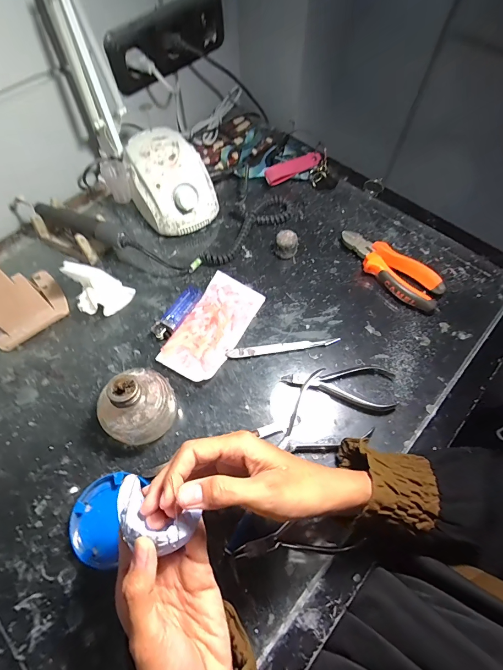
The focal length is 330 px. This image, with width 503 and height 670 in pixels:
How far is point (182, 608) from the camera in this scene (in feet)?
0.741

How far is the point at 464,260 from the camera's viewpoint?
465mm

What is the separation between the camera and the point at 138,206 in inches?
18.88

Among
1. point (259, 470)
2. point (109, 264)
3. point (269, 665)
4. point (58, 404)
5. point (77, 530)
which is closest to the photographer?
point (259, 470)

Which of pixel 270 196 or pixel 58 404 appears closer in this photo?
pixel 58 404

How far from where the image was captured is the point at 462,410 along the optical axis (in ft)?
1.222

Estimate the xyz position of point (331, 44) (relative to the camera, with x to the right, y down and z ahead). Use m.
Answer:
(0.139, -0.504, 0.573)

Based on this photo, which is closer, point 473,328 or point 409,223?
point 473,328

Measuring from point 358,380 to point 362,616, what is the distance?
0.213 meters

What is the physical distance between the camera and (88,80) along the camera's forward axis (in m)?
0.405

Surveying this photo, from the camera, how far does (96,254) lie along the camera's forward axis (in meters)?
0.457

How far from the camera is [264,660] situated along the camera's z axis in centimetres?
27.7

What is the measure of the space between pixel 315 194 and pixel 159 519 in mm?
494

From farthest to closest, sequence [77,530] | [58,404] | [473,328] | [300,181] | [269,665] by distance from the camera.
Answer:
[300,181]
[473,328]
[58,404]
[77,530]
[269,665]

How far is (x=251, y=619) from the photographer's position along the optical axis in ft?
0.942

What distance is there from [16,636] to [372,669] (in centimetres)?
29.1

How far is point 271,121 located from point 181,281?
407 millimetres

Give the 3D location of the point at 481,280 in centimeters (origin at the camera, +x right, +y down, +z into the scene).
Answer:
(31.2, -7.3, 44.7)

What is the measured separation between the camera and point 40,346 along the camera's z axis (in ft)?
1.324

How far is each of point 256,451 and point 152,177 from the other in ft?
1.239

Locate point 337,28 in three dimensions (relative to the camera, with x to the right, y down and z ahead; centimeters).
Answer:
(14.4, -51.7, 55.6)

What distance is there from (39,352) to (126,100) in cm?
41.2
